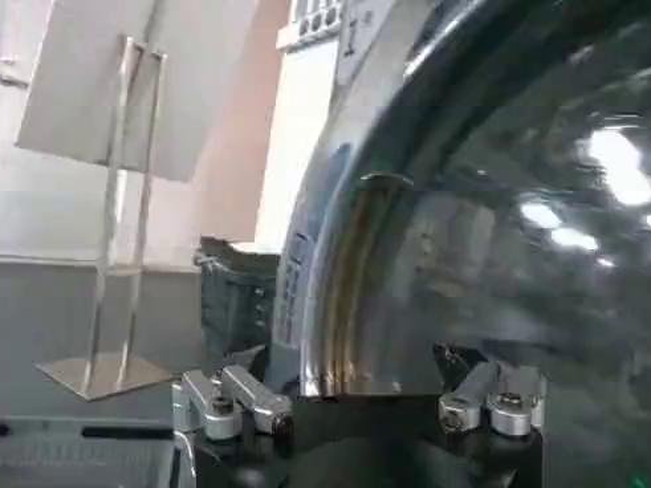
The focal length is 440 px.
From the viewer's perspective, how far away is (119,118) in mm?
1132

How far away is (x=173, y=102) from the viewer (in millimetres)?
1201

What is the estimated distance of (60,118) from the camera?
1.098 m

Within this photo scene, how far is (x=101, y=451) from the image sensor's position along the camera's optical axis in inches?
26.59

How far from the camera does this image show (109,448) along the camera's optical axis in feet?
2.225

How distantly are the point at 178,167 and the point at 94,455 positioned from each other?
811mm

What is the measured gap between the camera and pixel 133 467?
685 mm

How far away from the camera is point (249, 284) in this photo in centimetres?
133.0

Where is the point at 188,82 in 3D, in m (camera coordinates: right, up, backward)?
(-0.373, 0.440, -1.213)

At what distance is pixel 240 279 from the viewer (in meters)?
1.292

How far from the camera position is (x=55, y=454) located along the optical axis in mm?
652

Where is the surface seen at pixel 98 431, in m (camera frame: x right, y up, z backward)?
(-0.351, -0.290, -0.676)

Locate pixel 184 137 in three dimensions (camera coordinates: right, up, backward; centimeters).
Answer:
(-39.8, 30.2, -125.8)
